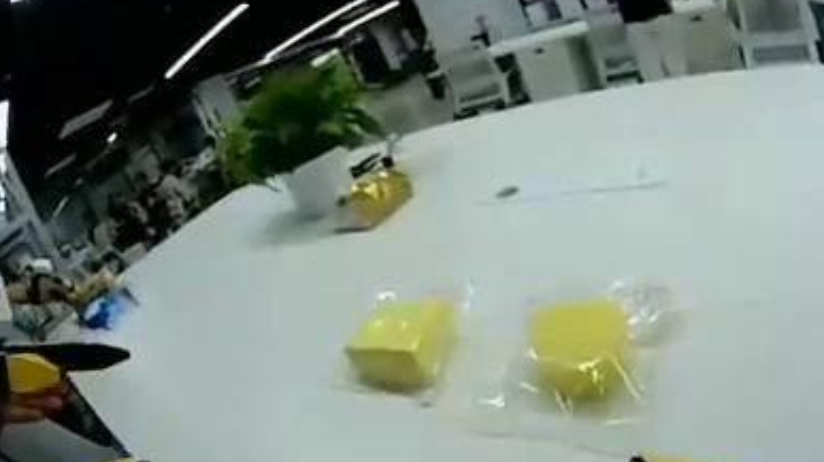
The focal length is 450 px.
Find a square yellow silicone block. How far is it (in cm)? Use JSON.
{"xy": [403, 341], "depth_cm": 39.1}
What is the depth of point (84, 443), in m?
0.431
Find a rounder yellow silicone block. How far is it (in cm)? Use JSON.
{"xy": [578, 348], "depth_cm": 29.8}
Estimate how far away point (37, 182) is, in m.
4.439
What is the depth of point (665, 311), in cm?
32.8
